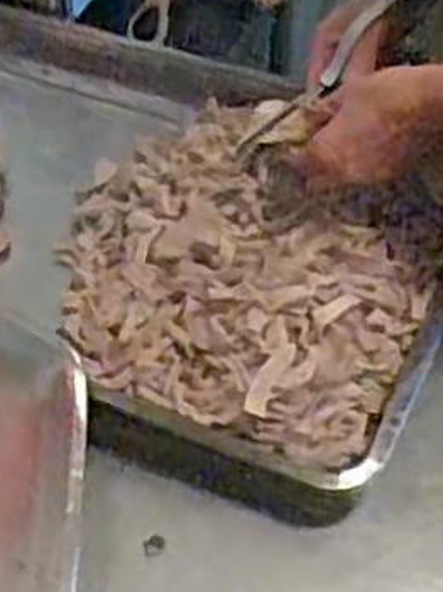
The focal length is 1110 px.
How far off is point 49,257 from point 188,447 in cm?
21.4

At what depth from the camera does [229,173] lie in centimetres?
82.3

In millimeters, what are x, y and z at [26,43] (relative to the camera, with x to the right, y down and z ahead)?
(-181, -235, 1007)

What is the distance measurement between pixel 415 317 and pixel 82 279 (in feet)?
0.79

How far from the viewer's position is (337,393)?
0.74 meters

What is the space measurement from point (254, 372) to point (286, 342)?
1.17 inches

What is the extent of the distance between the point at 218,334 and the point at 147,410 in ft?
0.23

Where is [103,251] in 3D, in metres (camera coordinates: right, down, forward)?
(-0.089, -0.034, 0.835)

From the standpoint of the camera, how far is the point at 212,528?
721mm

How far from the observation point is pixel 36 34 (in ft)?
3.31

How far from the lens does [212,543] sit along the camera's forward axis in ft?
2.34

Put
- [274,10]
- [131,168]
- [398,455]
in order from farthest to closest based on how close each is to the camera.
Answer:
[274,10], [131,168], [398,455]

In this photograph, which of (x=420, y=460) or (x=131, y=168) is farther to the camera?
(x=131, y=168)

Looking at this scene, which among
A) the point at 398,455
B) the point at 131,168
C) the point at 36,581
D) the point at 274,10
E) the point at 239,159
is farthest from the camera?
the point at 274,10

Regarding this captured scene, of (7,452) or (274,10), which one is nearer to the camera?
(7,452)

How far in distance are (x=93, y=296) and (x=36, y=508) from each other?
0.17 metres

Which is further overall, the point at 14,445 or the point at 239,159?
the point at 239,159

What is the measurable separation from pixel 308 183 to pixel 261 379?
156mm

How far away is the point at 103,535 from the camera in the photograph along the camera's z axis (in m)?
0.69

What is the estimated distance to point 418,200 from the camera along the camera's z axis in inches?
31.40

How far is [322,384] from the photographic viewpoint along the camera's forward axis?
0.73m

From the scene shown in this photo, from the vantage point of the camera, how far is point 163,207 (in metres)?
0.82

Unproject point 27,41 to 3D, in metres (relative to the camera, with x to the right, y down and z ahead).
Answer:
(-0.180, -0.237, 1.008)
